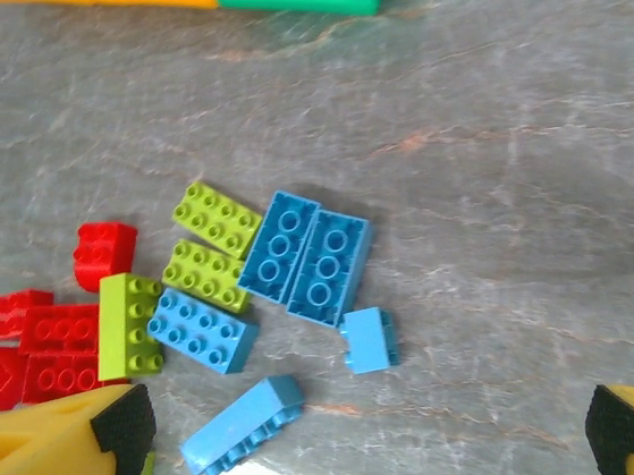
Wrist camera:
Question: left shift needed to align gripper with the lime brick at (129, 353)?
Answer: Yes

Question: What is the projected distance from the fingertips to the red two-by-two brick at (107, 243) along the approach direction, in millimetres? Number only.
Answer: 203

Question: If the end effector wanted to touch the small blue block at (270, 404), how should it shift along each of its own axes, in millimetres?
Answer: left 52; down 109; forward 104

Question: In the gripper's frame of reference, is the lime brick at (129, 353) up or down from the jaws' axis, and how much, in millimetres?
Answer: down 108

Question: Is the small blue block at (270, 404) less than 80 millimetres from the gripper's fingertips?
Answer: No

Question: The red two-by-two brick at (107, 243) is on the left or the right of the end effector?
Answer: left

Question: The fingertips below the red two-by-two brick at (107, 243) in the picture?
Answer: Yes

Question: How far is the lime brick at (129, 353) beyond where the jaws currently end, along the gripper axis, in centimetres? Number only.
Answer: 14

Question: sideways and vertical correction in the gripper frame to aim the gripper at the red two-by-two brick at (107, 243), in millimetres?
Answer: left 180; down 63

